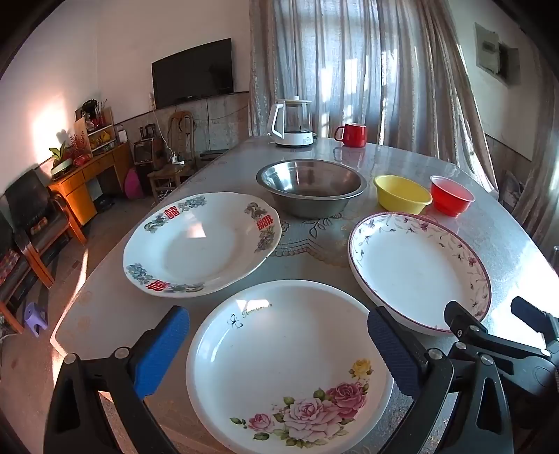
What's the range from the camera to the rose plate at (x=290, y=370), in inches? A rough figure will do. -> approx. 5 in
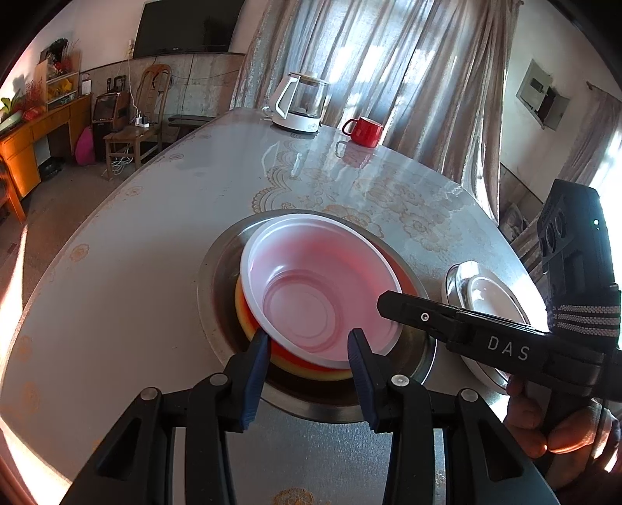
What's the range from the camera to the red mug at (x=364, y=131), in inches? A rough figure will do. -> approx. 25 in
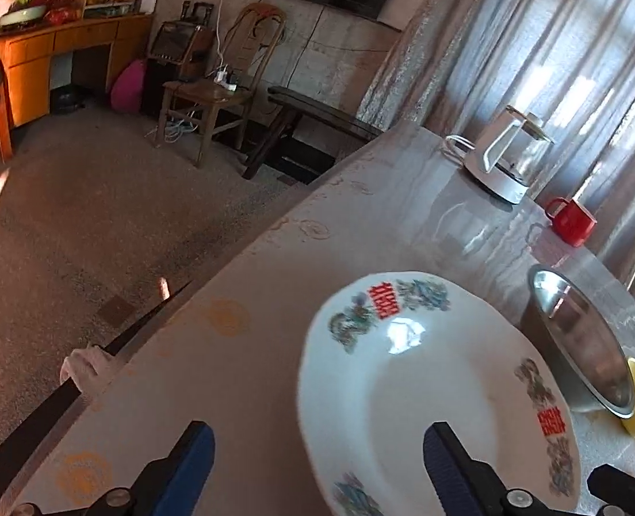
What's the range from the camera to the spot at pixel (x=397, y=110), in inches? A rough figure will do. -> approx. 70 in
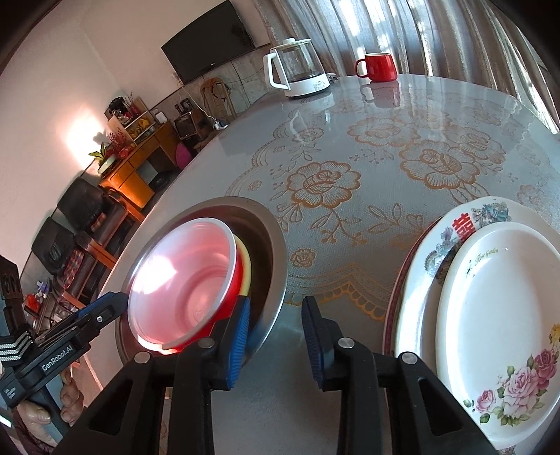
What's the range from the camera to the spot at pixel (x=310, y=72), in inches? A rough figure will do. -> approx. 17 in
